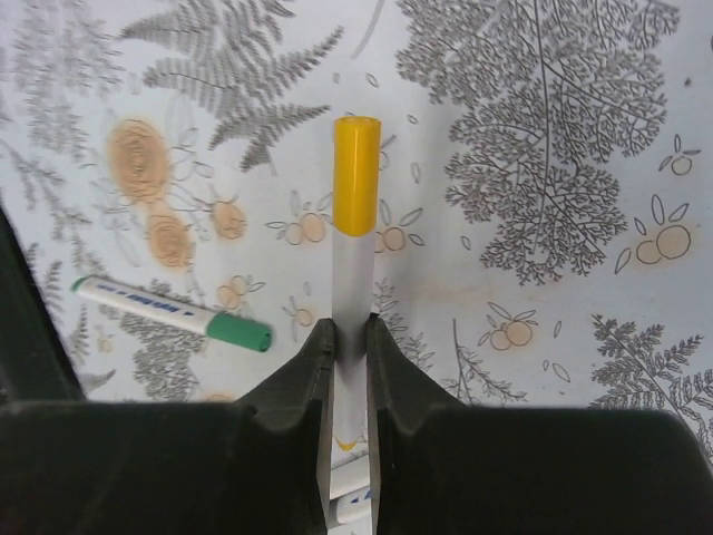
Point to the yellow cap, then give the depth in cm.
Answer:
(357, 176), 11.6 cm

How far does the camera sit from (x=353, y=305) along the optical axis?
0.444 feet

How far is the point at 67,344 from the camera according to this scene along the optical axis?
27.4 centimetres

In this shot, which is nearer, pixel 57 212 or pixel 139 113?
pixel 139 113

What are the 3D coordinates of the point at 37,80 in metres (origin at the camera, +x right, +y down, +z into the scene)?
(-0.165, -0.099, 0.223)

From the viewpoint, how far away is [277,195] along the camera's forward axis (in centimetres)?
19.1

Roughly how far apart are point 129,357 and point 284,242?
13.3 centimetres

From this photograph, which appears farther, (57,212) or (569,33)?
(57,212)

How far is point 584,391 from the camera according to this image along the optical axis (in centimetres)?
16.7

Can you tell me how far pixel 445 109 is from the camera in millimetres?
157

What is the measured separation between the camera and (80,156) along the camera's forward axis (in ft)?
0.744

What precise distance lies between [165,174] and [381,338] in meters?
0.147

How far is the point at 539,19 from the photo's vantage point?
5.50 inches

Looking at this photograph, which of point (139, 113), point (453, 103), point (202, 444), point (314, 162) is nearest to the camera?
point (202, 444)

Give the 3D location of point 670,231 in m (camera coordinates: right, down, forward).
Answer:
(0.103, -0.014, 0.143)

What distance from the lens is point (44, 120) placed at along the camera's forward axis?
22.9 centimetres

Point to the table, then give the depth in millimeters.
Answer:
[557,112], 145 millimeters

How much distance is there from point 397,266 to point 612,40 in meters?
0.104

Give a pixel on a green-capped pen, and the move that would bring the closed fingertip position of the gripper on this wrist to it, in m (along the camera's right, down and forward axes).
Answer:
(167,312), offset (-0.094, 0.001, 0.071)
